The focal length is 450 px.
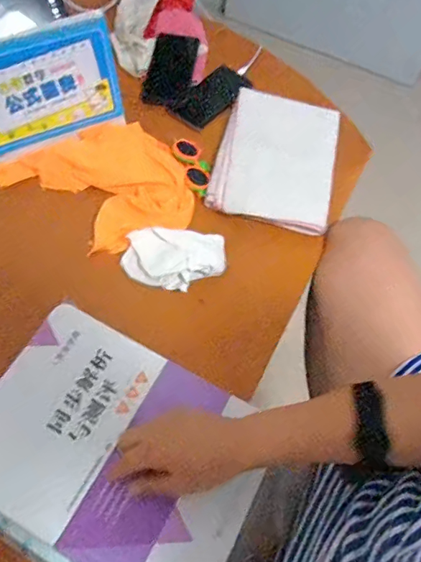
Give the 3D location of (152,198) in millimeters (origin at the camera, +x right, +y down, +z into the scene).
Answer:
(-82, -117, 639)

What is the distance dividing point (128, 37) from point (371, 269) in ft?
1.868

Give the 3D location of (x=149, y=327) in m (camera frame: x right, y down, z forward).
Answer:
(-0.080, 0.061, 0.589)

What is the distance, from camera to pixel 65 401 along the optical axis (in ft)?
1.591

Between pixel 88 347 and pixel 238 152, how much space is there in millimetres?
358

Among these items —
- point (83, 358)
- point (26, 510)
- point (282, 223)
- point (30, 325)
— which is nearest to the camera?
point (26, 510)

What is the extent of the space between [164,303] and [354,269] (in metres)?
0.259

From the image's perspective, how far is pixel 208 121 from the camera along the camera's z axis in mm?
717

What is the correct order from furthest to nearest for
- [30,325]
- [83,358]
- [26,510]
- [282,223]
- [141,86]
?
[141,86] > [282,223] > [30,325] > [83,358] > [26,510]

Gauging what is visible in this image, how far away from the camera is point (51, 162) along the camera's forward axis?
0.655 metres

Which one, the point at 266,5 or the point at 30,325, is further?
the point at 266,5

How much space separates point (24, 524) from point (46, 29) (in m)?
0.576

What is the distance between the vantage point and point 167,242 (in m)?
0.587

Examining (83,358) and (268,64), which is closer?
(83,358)

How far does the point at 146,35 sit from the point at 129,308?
49.8 cm

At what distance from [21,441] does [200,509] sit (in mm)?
196

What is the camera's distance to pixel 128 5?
798mm

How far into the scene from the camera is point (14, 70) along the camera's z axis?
22.64 inches

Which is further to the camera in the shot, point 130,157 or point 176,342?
point 130,157

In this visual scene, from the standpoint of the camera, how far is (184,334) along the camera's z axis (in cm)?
58.8

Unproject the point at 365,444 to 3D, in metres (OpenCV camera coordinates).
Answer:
(0.128, 0.135, 0.371)

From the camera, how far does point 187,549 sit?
42.9 centimetres

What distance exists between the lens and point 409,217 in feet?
1.788
